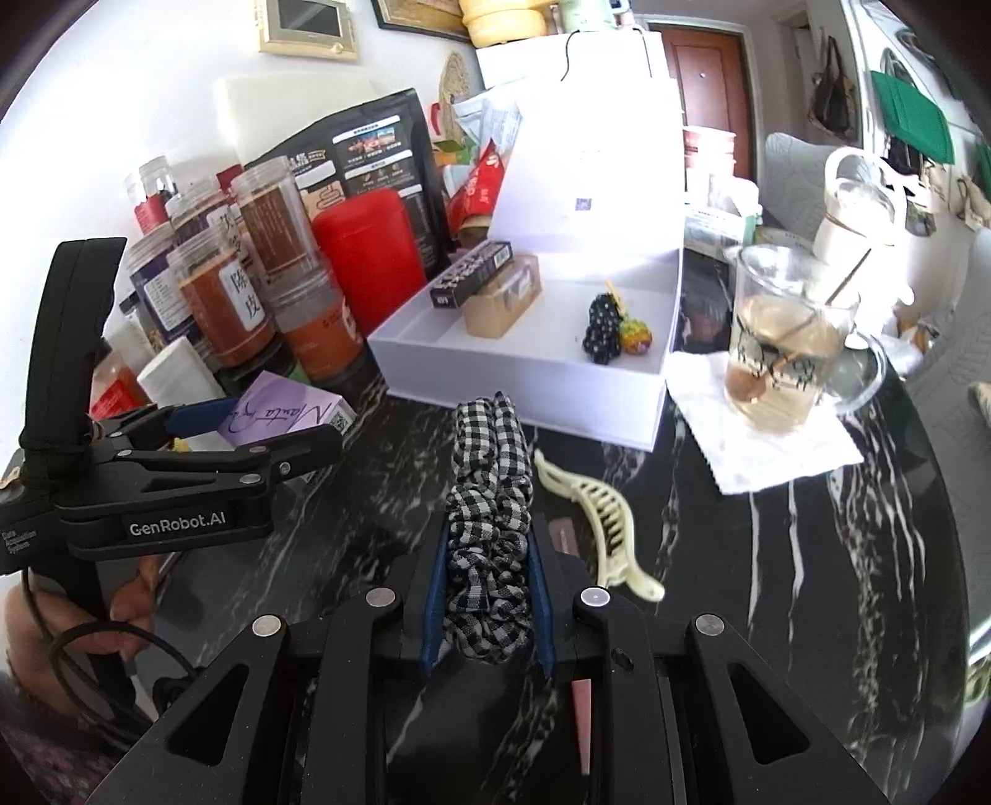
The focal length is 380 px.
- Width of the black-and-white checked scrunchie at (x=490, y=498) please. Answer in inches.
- ~0.9 in
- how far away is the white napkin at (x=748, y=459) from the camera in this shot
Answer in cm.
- ~20.3 cm
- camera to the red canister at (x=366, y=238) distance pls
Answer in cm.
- ~32.6 cm
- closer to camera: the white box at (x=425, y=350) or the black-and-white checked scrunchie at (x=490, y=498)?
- the black-and-white checked scrunchie
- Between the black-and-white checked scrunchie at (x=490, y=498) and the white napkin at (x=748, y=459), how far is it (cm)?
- ~18.8 cm
